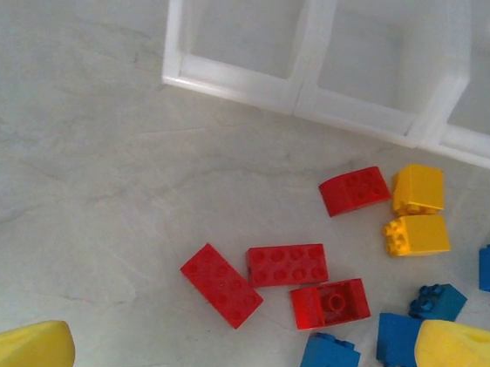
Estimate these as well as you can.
Q: gripper aperture needed for the red lego seen at (208,272), in mm?
A: I'd put it at 30mm.
Q: How far should the jaws open to grab the yellow cube seen at (418,234), in mm?
A: I'd say 33mm.
Q: Length of the red lego seen at (208,272), in mm?
A: Maybe 63mm.
